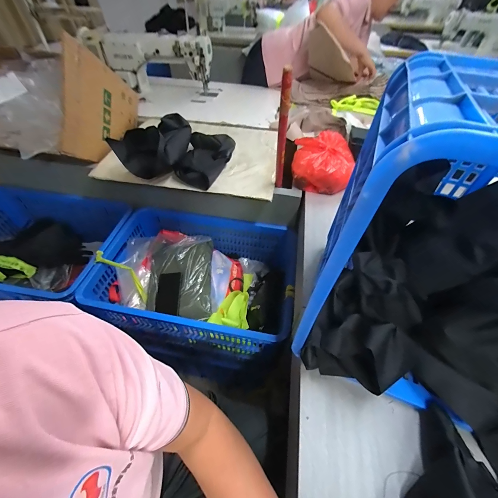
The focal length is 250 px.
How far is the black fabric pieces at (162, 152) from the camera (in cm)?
79.6
